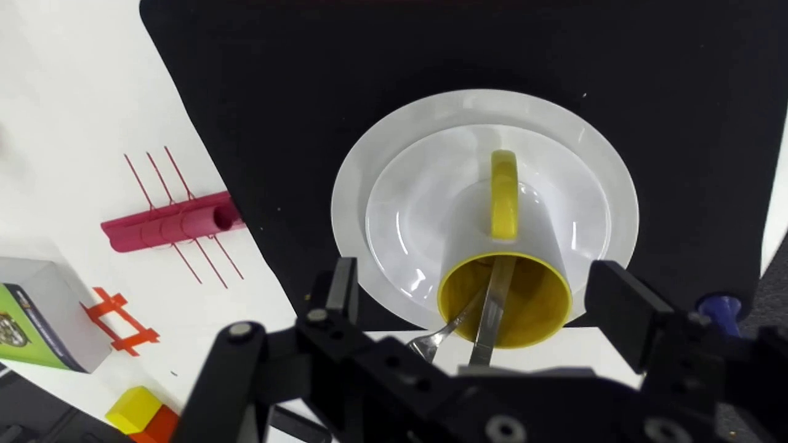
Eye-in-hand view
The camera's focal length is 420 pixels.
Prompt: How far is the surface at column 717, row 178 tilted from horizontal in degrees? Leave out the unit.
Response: 1

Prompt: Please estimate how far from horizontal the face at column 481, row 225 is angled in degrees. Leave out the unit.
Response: 89

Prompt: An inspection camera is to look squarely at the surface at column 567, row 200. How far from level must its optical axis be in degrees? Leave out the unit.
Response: 74

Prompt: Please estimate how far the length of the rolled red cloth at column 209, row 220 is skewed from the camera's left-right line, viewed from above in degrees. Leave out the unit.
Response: 19

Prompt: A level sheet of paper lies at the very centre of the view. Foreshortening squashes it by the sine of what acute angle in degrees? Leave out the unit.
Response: 54

